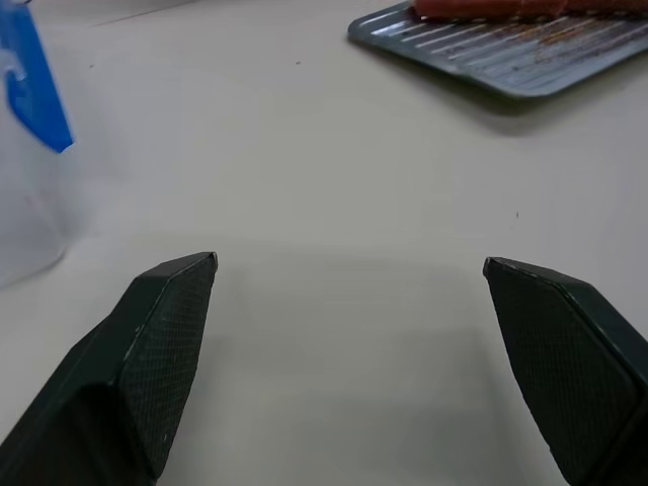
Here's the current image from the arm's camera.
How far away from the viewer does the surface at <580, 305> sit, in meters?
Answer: 0.067 meters.
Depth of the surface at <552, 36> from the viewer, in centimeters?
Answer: 23.9 centimeters.
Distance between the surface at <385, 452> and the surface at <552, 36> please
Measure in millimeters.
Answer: 260 millimeters.
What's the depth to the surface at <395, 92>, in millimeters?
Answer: 221 millimeters.
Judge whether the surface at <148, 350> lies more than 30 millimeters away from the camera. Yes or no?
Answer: Yes.
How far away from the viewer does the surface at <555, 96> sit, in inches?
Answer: 7.9 inches.
